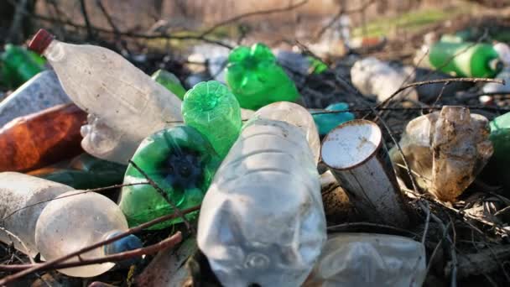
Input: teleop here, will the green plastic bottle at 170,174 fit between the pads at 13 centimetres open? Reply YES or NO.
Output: YES
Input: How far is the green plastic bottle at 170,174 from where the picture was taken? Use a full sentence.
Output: The range from the camera to the green plastic bottle at 170,174 is 89.9 centimetres.
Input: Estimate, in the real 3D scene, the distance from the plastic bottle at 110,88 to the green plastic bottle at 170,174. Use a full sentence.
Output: A straight line from the plastic bottle at 110,88 to the green plastic bottle at 170,174 would be 21.7 centimetres long.
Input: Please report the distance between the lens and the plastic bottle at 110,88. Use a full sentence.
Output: Looking through the camera, the plastic bottle at 110,88 is about 106.3 centimetres away.
